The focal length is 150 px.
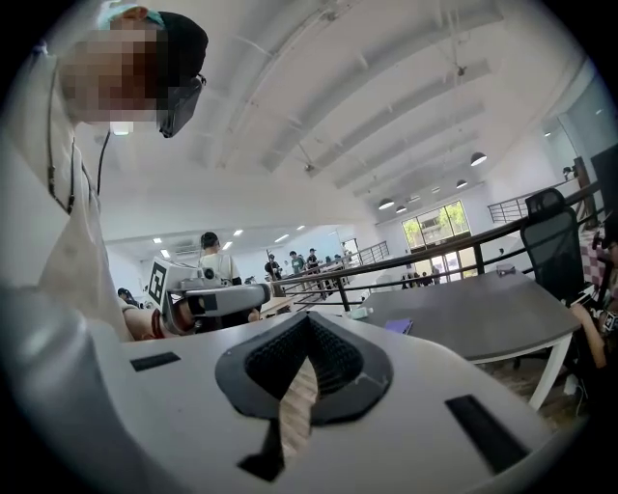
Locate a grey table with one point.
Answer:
(482, 323)

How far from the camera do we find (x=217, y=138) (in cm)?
200.1

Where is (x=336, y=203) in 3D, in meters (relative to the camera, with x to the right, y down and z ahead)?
(0.924, -1.389, 4.991)

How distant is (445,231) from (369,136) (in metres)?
5.473

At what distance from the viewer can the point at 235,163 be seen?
272.2 centimetres

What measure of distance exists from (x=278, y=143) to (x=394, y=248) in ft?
20.509

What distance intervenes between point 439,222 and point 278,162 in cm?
693.6

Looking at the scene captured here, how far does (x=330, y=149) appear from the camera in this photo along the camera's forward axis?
3.351 m

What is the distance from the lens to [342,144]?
3259 millimetres

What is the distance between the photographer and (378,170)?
14.822 ft

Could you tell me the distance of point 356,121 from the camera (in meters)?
2.591

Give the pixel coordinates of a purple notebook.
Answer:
(400, 327)

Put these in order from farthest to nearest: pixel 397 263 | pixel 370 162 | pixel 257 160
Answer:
pixel 370 162 > pixel 257 160 > pixel 397 263

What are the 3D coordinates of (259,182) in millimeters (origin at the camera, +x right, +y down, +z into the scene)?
(-1183, -1386, 3144)

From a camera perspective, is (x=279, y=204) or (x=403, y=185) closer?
(x=279, y=204)

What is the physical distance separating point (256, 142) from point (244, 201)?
4.016 ft

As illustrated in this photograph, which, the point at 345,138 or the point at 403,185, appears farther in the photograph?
the point at 403,185

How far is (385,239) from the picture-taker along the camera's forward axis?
20.923 ft

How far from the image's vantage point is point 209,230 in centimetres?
223.4
